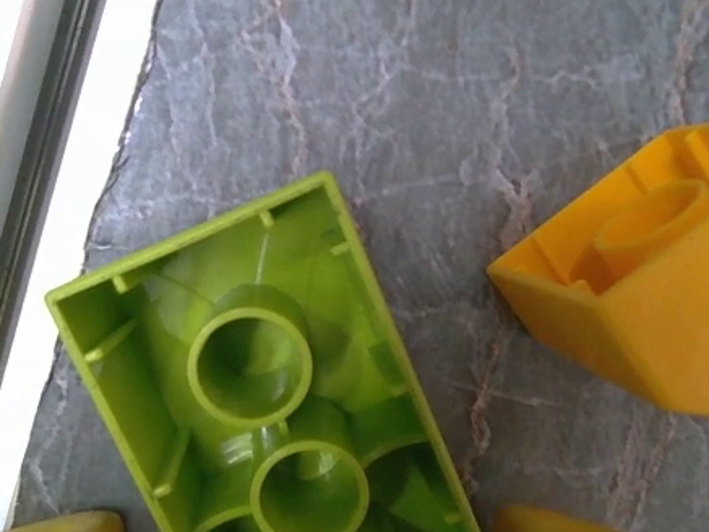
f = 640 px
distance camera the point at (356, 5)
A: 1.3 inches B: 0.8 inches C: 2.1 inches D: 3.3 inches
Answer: D
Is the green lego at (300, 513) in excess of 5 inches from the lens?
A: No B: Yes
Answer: A
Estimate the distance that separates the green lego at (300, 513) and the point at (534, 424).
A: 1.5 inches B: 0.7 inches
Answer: A
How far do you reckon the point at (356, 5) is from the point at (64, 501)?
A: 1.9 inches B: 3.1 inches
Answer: B
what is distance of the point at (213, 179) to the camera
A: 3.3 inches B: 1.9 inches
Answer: A
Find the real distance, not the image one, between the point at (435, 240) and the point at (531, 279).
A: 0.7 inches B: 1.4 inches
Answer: A
